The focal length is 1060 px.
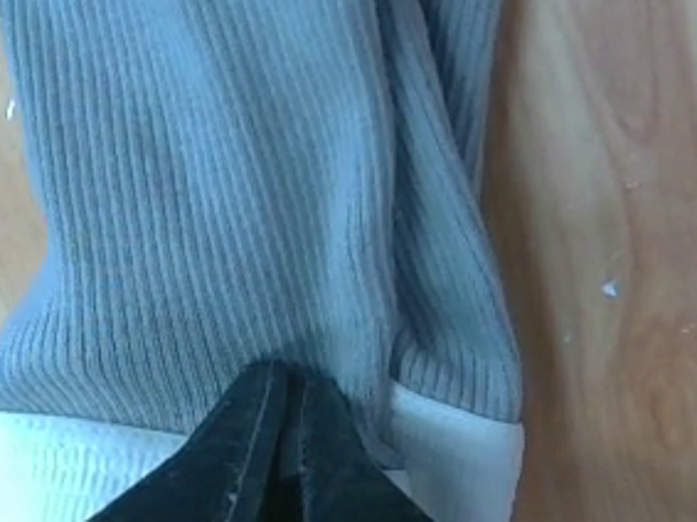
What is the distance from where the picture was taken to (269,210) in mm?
140

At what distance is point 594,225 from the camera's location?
0.459 ft

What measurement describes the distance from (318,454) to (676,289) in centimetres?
5.6

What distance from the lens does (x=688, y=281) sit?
13.5 cm

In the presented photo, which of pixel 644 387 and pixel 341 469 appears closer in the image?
pixel 341 469

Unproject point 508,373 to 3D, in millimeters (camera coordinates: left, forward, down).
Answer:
(-21, 139, 15)

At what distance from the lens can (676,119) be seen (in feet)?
0.438

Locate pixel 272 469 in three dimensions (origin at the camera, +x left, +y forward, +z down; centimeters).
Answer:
(0.8, 10.4, 2.1)

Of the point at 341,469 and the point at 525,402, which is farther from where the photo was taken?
the point at 525,402

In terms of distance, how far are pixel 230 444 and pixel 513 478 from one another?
1.83 inches

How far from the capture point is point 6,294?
189mm

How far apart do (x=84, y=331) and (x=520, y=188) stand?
0.063m

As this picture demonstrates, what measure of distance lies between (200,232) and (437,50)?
0.131ft

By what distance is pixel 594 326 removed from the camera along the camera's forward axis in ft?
0.465

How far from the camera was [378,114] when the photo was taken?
0.135m

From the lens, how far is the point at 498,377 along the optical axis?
0.139 m

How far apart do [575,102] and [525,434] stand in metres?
0.046

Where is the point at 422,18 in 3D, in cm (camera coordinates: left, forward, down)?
(-1.0, 13.8, -3.1)

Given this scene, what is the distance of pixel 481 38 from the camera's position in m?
0.140

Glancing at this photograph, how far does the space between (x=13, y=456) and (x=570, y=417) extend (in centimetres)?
8.0
